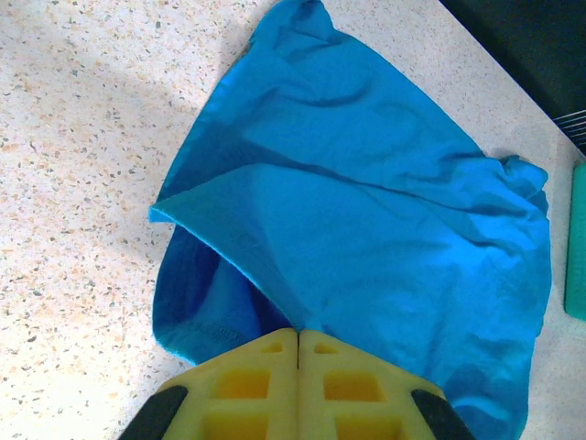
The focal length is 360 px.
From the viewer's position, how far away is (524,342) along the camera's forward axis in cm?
45.1

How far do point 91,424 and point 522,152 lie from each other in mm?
635

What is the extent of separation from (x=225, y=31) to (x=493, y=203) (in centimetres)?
38.1

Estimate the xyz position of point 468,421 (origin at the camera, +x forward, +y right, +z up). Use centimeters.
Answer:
(39.0, 19.4, -22.3)

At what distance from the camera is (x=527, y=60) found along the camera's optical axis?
542mm

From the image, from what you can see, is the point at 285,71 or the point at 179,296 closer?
the point at 179,296

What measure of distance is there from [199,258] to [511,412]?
0.426 metres

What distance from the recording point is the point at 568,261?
616mm

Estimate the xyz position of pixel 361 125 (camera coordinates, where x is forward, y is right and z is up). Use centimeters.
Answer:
(34.5, 6.6, 9.1)

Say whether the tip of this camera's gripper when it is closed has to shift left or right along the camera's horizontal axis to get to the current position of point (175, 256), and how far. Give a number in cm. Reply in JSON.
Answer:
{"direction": "left", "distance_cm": 7.1}

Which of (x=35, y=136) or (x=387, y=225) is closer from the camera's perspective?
(x=35, y=136)

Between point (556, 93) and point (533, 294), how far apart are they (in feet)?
1.166

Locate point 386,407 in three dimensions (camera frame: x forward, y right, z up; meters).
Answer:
(0.058, 0.015, -0.031)

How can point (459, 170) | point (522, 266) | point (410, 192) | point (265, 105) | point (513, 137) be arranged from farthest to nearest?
point (513, 137) → point (522, 266) → point (459, 170) → point (410, 192) → point (265, 105)

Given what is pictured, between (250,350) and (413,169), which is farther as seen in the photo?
(413,169)

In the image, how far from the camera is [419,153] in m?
0.393

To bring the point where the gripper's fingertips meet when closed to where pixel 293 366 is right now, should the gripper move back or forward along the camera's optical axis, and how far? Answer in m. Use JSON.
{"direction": "back", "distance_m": 0.022}

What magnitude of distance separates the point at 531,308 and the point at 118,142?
51.8cm

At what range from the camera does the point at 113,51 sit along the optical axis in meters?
0.236

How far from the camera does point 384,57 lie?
38.7 cm

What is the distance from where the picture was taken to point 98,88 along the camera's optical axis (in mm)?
230

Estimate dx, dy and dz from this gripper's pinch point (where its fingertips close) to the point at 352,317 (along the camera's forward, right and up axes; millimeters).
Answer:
(233, 53, -55)

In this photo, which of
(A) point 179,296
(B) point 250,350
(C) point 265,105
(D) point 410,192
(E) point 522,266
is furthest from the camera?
(E) point 522,266

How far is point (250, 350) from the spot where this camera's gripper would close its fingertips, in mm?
20

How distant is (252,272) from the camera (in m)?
0.136

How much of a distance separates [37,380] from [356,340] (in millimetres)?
241

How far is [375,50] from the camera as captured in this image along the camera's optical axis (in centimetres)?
38.0
